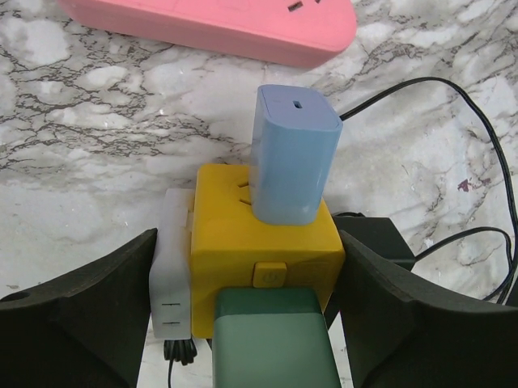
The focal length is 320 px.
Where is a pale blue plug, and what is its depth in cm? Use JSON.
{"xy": [297, 127], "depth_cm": 10.0}
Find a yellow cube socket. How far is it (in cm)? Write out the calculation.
Location: (238, 250)
Edges: (191, 251), (343, 251)
Size in pixels = 343 - 191 = 152 px
Real size ~ 5.6 cm
Distance = focal length * real size / size in pixels = 320 * 5.6 / 152 = 11.8 cm
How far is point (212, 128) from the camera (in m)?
0.183
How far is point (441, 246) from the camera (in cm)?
22.6
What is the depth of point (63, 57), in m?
0.163
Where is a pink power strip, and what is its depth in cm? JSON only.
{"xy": [292, 32], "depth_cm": 14.4}
